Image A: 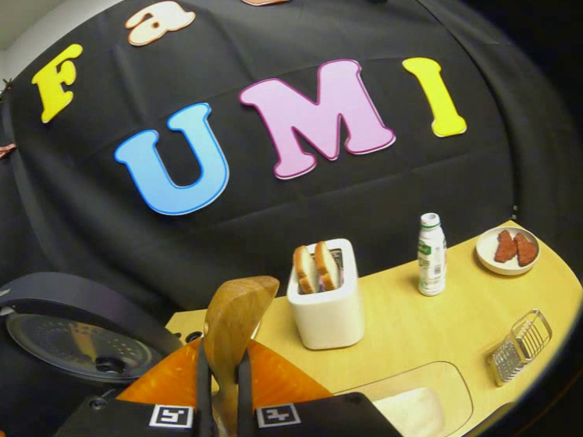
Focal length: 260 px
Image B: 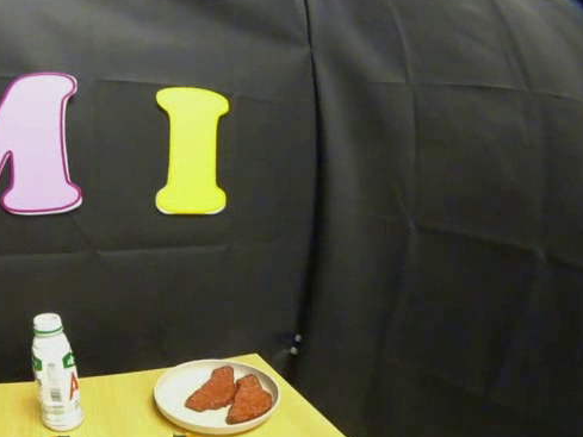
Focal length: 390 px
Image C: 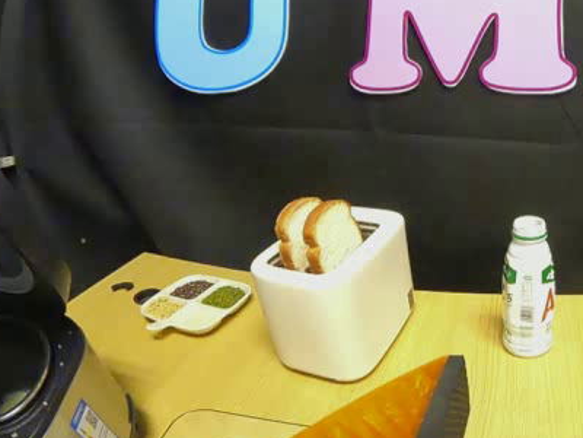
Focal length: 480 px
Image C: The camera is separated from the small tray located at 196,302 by 748 mm.
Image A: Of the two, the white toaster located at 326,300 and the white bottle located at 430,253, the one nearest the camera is the white toaster.
